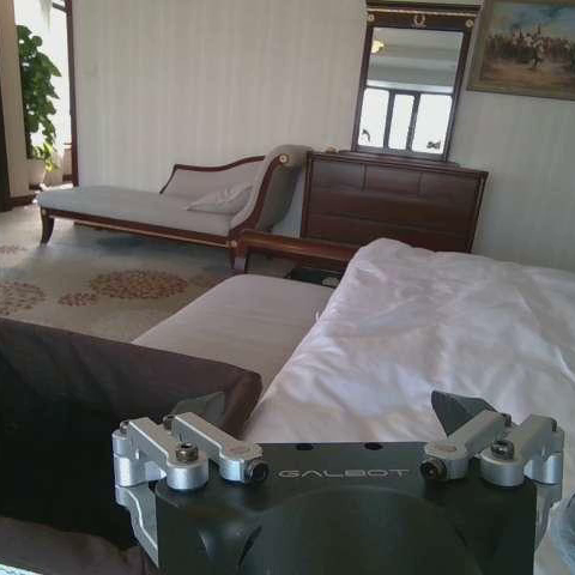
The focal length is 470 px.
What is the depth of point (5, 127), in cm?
434.9
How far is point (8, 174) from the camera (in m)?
4.419
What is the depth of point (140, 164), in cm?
396.8
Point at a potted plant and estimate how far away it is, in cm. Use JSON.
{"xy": [36, 68], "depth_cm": 485.5}
